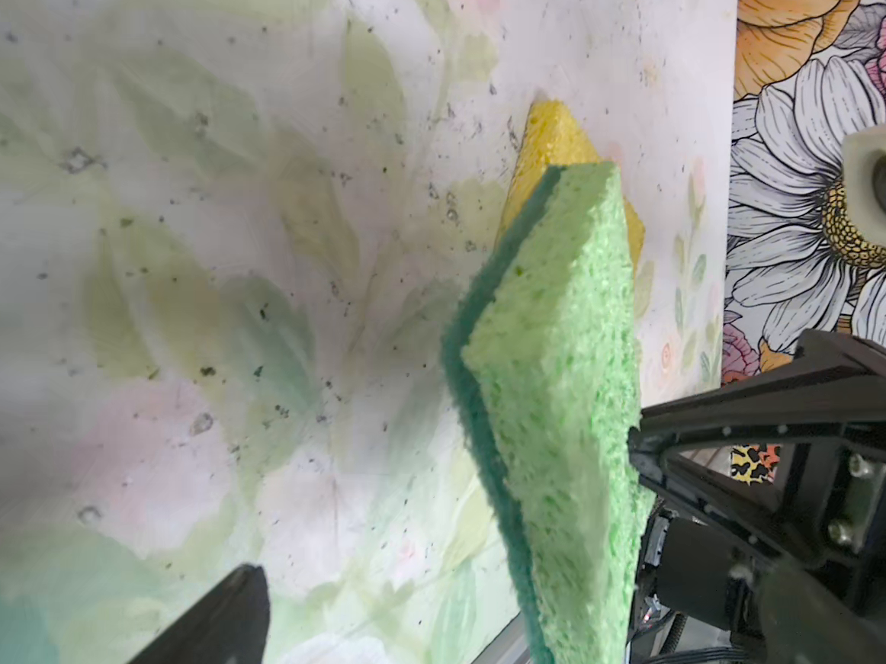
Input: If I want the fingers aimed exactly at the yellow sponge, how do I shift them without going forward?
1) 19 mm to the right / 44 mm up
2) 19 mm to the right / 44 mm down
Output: 1)
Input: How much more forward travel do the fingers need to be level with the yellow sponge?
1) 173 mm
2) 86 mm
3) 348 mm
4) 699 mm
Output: 1)
